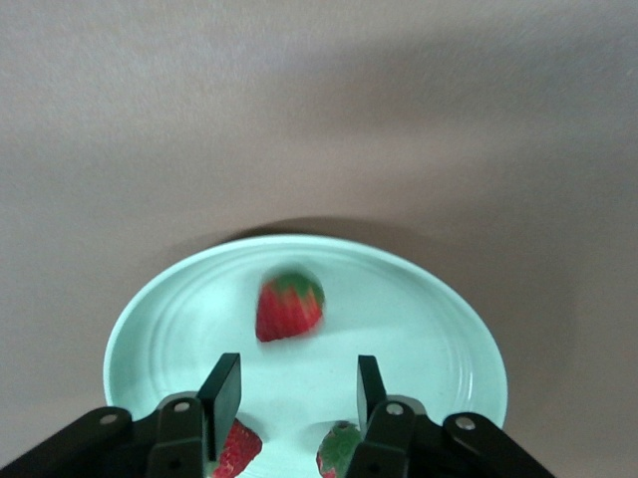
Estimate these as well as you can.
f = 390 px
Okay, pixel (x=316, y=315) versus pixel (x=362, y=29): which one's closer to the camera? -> pixel (x=362, y=29)
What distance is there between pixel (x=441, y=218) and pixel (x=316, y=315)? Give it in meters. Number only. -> 0.075
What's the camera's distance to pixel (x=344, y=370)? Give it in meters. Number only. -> 0.211
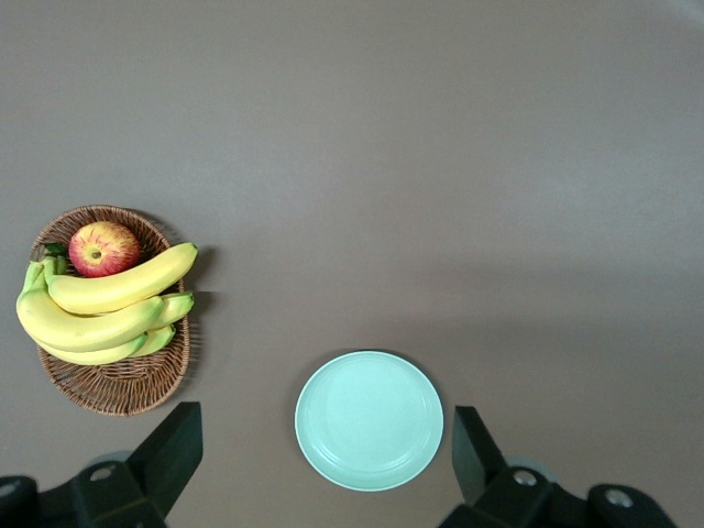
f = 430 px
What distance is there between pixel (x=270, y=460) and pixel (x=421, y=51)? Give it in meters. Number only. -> 0.591
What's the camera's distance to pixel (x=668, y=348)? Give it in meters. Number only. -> 0.574
